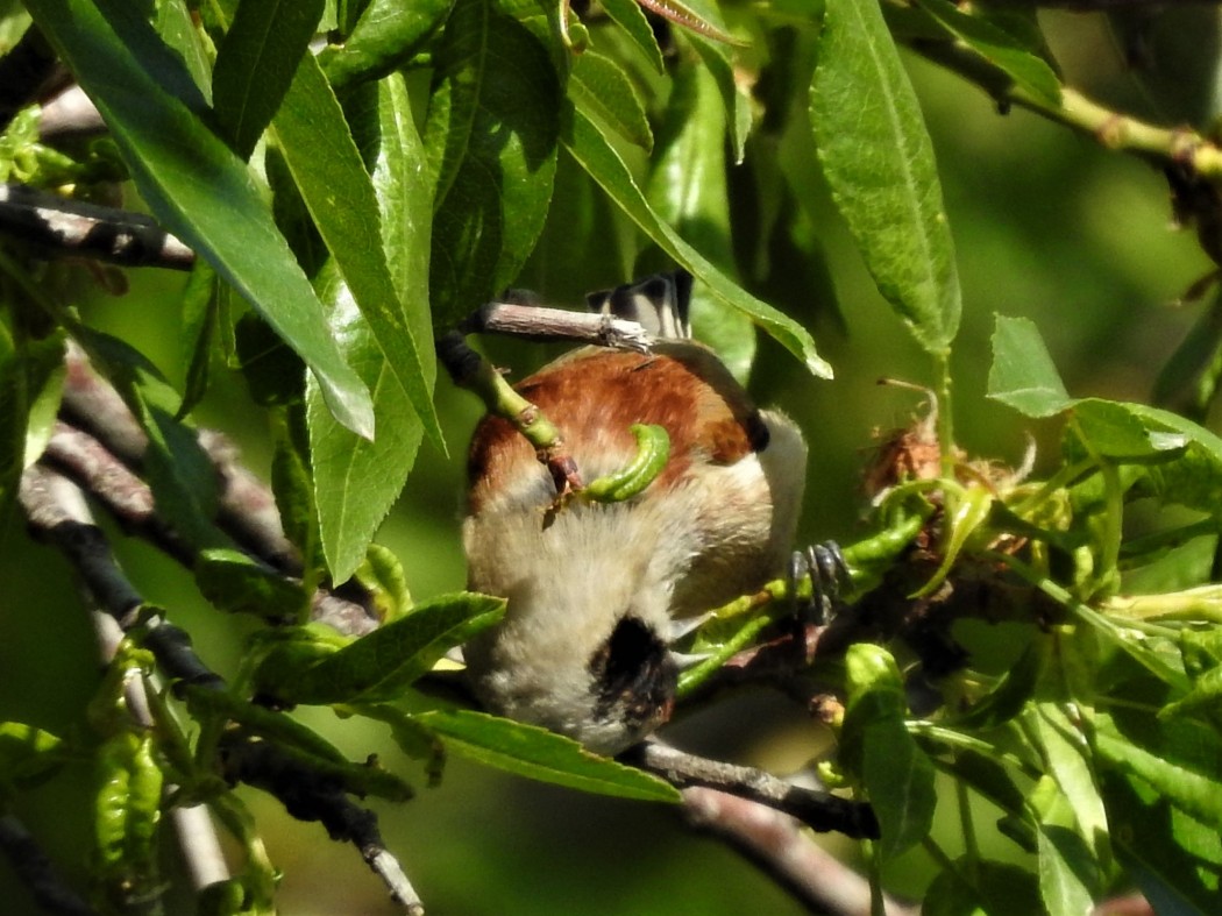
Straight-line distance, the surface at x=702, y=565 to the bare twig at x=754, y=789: 0.13 m.
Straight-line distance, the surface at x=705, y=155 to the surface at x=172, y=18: 0.16 m.
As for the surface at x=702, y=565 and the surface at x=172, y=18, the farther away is the surface at x=702, y=565.
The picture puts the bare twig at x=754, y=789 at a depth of 0.33 m.
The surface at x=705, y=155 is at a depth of 0.41 m.
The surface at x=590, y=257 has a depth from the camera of 0.43 m.
